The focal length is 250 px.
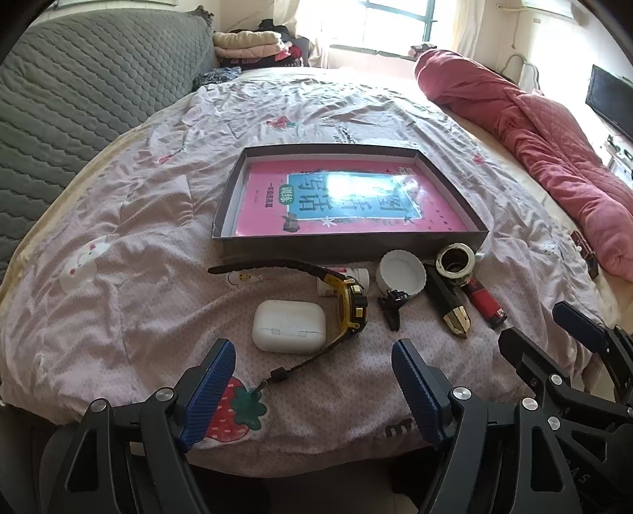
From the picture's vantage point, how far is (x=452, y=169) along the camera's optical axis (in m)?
0.44

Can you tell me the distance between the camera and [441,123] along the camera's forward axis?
2.192 ft

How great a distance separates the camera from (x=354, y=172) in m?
0.38

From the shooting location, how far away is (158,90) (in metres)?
0.74

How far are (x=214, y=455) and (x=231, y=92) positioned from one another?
98.6cm

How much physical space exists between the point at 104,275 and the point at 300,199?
263 millimetres

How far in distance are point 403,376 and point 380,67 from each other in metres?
3.19

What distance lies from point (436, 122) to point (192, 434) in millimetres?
850

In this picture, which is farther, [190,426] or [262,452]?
[262,452]

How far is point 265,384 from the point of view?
6.87 inches

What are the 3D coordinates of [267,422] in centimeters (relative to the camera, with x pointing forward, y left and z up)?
(15.9, 3.7, -12.3)

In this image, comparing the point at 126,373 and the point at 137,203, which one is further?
the point at 137,203

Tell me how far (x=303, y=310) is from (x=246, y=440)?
11.8 cm

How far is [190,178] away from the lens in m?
0.36

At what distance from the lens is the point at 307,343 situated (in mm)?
188

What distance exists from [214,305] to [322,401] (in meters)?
0.12

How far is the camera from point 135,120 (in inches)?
24.87

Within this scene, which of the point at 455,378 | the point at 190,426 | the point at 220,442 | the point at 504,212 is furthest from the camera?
the point at 504,212

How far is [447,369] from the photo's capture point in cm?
17.9

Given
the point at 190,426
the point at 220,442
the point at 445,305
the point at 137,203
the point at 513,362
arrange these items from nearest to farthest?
the point at 190,426
the point at 513,362
the point at 220,442
the point at 445,305
the point at 137,203

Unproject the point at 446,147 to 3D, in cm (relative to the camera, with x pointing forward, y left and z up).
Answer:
(53.9, -32.6, 28.3)

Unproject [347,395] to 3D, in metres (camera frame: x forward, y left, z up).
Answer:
(0.171, -0.024, -0.104)

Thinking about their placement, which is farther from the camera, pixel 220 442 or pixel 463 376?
pixel 463 376
